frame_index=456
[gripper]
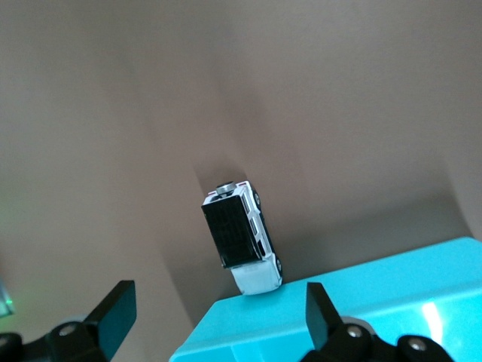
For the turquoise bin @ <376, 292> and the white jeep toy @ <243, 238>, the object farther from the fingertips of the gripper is the turquoise bin.
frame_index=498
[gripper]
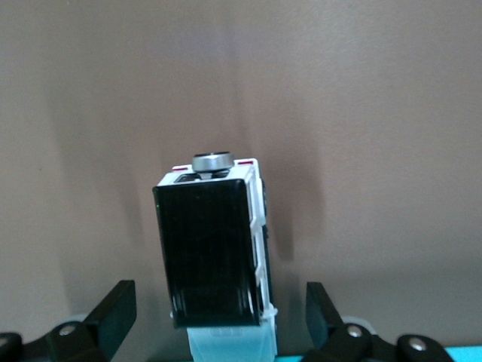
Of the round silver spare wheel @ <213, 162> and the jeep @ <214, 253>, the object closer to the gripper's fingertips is the jeep.
